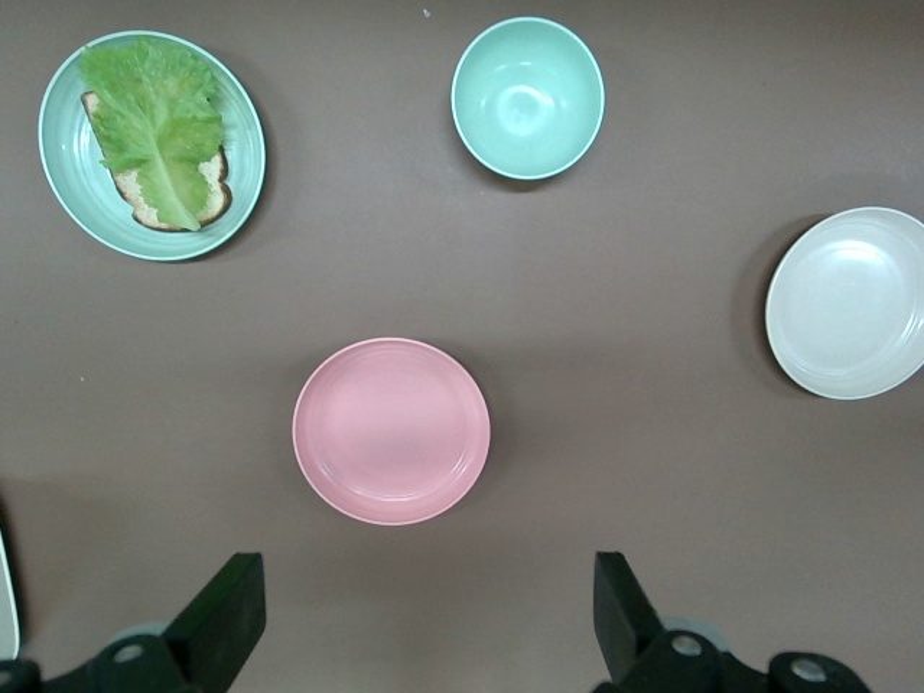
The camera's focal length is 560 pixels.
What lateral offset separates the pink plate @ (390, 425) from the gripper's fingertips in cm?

left by 7.0 centimeters

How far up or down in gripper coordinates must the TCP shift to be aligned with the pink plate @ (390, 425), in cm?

down by 5.0 centimeters

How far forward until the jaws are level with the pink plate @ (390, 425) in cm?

approx. 41.9 centimeters

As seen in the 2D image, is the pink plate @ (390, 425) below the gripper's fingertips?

no

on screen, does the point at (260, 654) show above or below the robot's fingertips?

below

